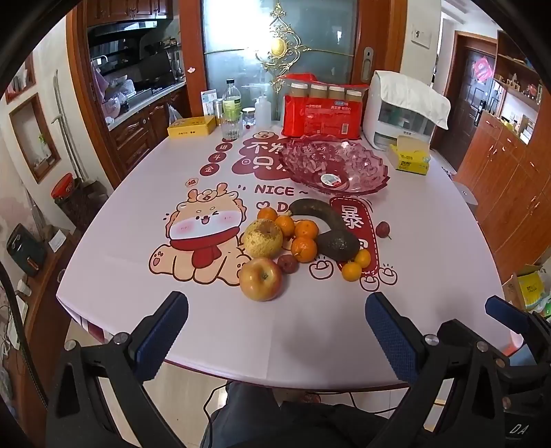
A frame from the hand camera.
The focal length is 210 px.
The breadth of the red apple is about 63 millimeters.
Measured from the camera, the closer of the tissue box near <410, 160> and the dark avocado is the dark avocado.
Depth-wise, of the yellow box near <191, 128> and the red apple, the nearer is the red apple.
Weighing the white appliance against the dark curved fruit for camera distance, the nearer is the dark curved fruit.
